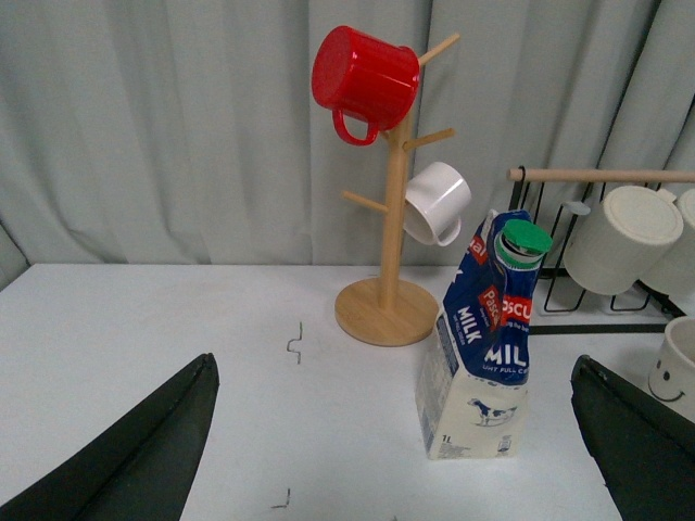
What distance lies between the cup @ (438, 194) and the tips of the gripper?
Right now, the cup @ (438, 194) is 38.2 cm from the gripper tips.
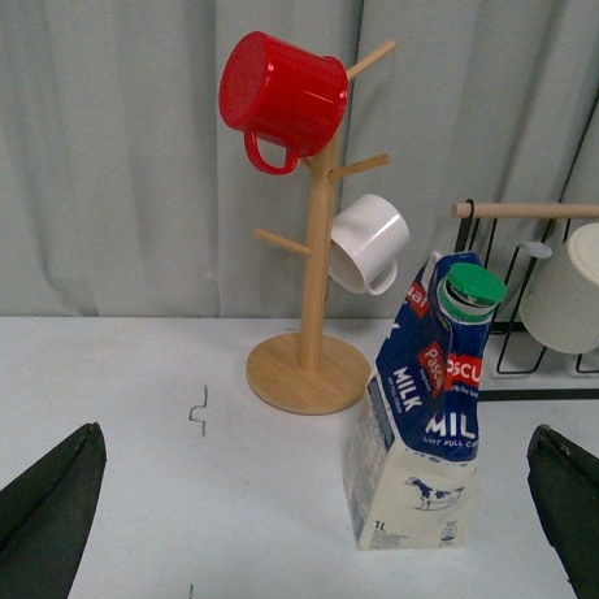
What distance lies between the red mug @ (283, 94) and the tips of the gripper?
Right now, the red mug @ (283, 94) is 30.0 cm from the gripper tips.
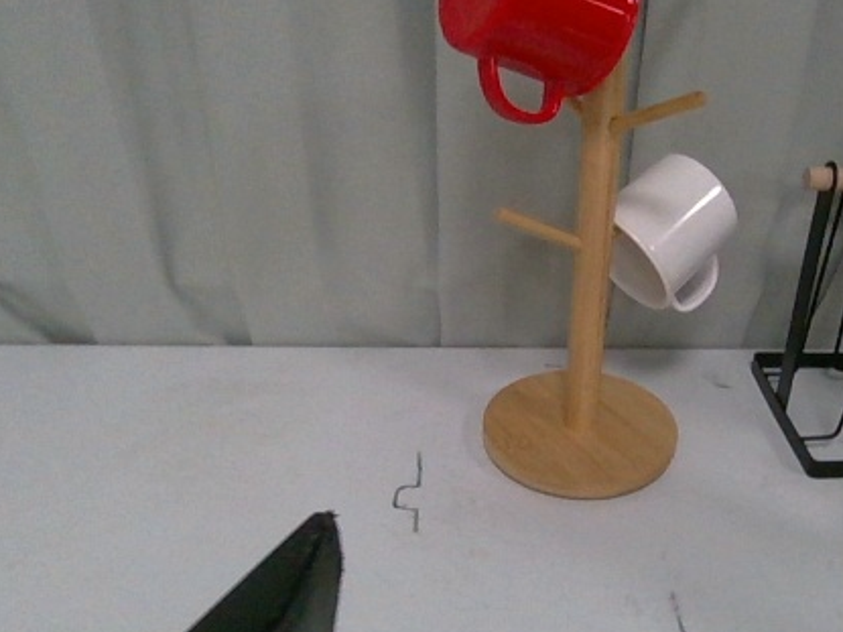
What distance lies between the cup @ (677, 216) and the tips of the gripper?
Right now, the cup @ (677, 216) is 38.4 cm from the gripper tips.
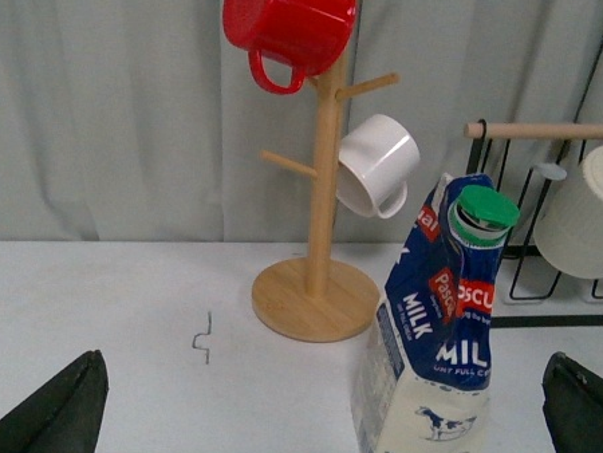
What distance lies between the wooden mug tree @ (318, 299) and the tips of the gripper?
Right now, the wooden mug tree @ (318, 299) is 42.2 cm from the gripper tips.
